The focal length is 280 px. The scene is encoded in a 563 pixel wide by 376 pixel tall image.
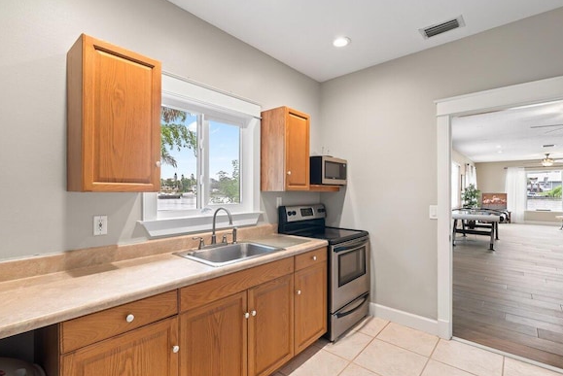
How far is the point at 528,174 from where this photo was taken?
11.1 m

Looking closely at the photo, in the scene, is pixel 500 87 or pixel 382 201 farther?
pixel 382 201

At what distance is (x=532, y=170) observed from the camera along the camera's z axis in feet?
36.1

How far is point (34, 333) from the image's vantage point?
144 cm

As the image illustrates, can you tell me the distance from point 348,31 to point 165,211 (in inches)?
84.4

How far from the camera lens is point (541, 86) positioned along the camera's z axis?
6.82ft

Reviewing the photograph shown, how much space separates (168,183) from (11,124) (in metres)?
0.94

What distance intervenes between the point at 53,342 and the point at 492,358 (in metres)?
2.94

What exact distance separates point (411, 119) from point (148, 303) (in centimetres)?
272

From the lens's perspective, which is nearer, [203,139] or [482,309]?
[203,139]

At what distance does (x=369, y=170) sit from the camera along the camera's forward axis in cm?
307

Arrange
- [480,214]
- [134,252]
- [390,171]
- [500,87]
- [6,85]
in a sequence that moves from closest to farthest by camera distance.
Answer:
[6,85]
[134,252]
[500,87]
[390,171]
[480,214]

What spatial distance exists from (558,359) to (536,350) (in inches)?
6.0

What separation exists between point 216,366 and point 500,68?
308 cm

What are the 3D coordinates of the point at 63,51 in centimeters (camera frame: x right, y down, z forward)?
(-123, -78, 162)

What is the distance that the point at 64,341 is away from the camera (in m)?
1.09

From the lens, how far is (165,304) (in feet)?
4.57

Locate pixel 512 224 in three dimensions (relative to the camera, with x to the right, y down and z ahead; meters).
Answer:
(9.30, 1.49, 10.89)

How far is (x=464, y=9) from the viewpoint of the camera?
2077 millimetres

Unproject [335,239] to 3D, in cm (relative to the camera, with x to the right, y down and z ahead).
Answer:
(51, 48, 258)

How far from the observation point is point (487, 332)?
102 inches

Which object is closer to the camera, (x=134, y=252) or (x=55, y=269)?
(x=55, y=269)

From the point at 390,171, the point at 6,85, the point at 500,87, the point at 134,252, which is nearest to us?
the point at 6,85
